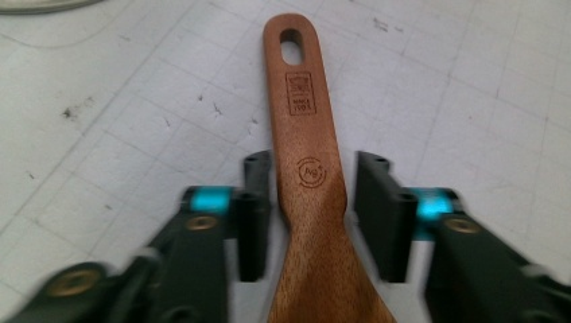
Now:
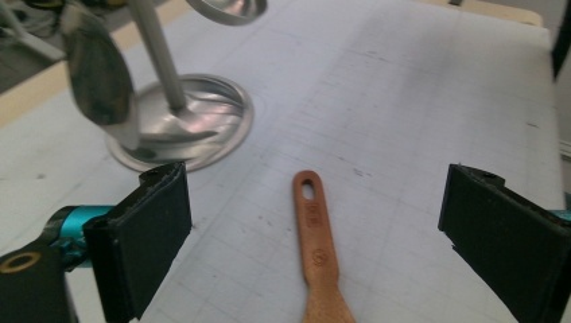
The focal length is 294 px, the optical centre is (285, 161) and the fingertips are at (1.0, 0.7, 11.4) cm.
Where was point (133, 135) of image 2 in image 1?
out of view
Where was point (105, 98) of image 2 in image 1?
out of view
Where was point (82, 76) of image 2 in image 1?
out of view
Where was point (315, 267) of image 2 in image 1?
[303, 190]
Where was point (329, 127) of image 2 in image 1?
out of view
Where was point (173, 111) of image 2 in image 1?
out of view
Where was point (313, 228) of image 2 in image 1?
[299, 117]
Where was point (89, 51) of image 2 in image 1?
out of view
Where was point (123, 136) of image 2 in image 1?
out of view
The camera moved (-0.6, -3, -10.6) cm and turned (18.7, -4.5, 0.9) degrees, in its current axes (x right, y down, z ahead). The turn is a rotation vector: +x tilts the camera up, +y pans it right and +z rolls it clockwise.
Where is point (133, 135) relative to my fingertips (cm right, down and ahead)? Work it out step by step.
In image 1: out of view, so can't triangulate
Depth: about 22.5 cm
Right of the camera = (x - centre x) * depth / focal length = (133 - 285) * 22.5 / 294 = -11.6 cm
Down from the camera = (y - centre y) * depth / focal length = (135 - 161) * 22.5 / 294 = -2.0 cm
Offset = (right, down, depth) - fingertips = (-11.6, -2.0, 22.5) - (1.0, 0.7, 11.4) = (-12.6, -2.7, 11.1) cm
Would closing now pinch that exact spot? no
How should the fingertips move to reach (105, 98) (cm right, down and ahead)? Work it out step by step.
In image 1: out of view, so can't triangulate
Depth: about 20.3 cm
Right of the camera: about -12.6 cm
Down from the camera: about -4.4 cm
Offset = (right, down, depth) - fingertips = (-12.6, -4.4, 20.3) - (1.0, 0.7, 11.4) = (-13.6, -5.1, 8.9) cm
Would closing now pinch that exact spot? no
